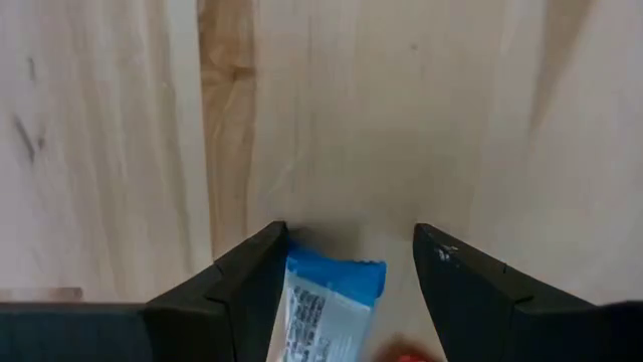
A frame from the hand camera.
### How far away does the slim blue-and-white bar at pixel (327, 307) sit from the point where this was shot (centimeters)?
9.9 cm

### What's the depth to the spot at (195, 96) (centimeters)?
9.4 cm

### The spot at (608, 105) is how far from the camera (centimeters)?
10.7 cm

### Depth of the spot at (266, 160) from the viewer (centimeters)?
10.2 cm

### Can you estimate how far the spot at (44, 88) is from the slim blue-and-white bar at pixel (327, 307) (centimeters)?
10.2 cm

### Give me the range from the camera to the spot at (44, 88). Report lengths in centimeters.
9.0 cm

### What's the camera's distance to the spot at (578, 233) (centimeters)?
12.2 cm

